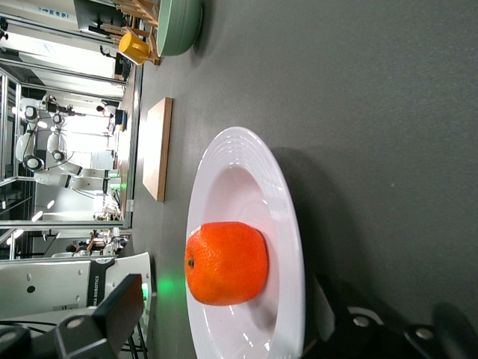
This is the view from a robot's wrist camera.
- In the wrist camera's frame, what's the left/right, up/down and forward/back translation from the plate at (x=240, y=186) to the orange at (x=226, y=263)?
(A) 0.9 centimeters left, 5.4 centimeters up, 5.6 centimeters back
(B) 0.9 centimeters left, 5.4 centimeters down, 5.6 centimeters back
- (B) 0.9 centimeters left, 5.4 centimeters down, 5.6 centimeters back
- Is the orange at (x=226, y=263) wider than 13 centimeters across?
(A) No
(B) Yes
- (A) No
